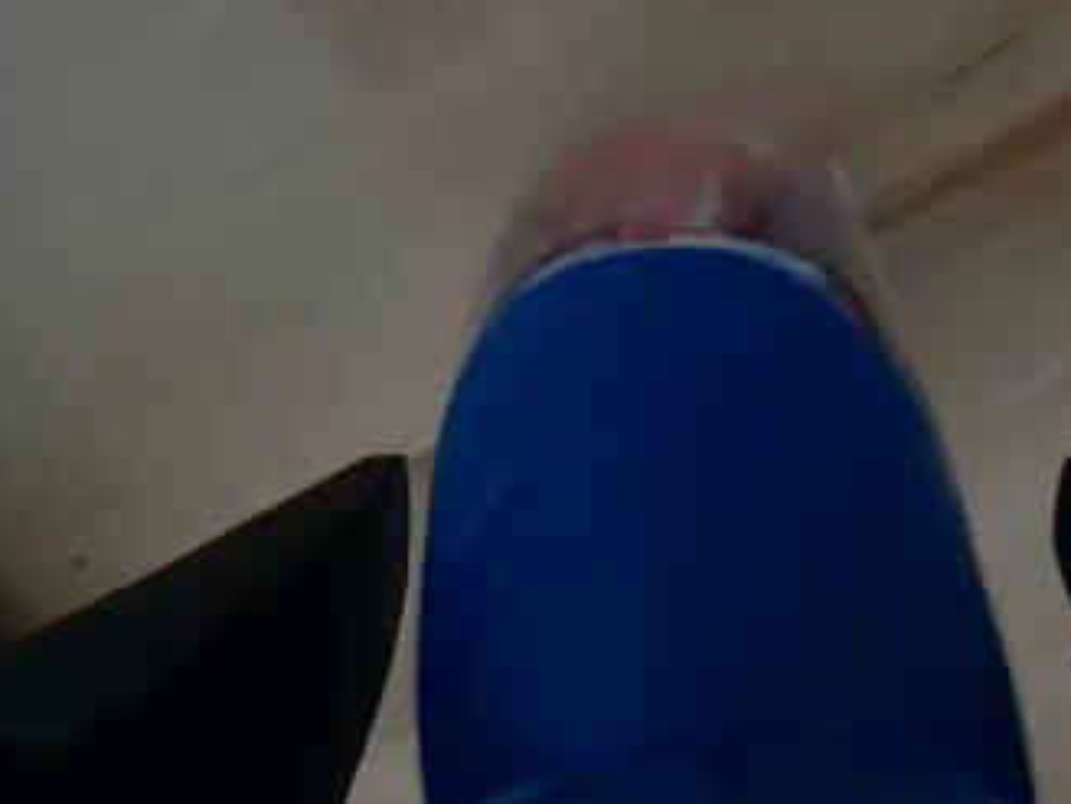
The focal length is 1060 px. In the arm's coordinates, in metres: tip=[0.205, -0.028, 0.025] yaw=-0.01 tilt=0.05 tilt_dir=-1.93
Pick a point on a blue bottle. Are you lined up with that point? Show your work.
Blue bottle: pixel (719, 723)
Spot straight below the gripper: (748, 508)
Gap right in the image ≈ -0.004 m
Gap up in the image ≈ 0.008 m, ignoring height (the point only appears below the landing spot because of the viewpoint)
Image right, in the arm's axes = (cos(yaw), sin(yaw)) = (cos(-0.01), sin(-0.01)) = (1.000, -0.010)
Image up, in the arm's axes = (-sin(yaw), cos(yaw)) = (0.010, 1.000)
Move = gap right × image right + gap up × image up = -0.004 × (1.000, -0.010) + 0.008 × (0.010, 1.000) = (-0.004, 0.008) m
Goal = tip + move = (0.205, -0.028) + (-0.004, 0.008) = (0.201, -0.020) m
Distance to move = √((-0.004)² + 0.008²) = 0.009 m
Lined up (within 0.02 m)? 0.009 < 0.02, so yes
